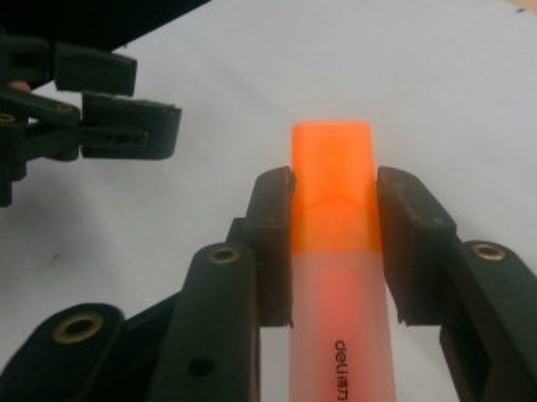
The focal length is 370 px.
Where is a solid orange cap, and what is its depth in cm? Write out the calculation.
Position in the image: (334, 201)
Opposite edges: (296, 187), (375, 185)
Apparent size = √((375 - 296)² + (187 - 185)²) = 79 px
Physical size ≈ 1.9 cm
Depth = focal length × physical size / apparent size = 370 × 1.9 / 79 = 8.9 cm
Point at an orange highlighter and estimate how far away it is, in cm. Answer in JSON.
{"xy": [341, 355], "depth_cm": 7.2}
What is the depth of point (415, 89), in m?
0.246
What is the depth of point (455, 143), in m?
0.219
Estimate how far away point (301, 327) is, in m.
0.076
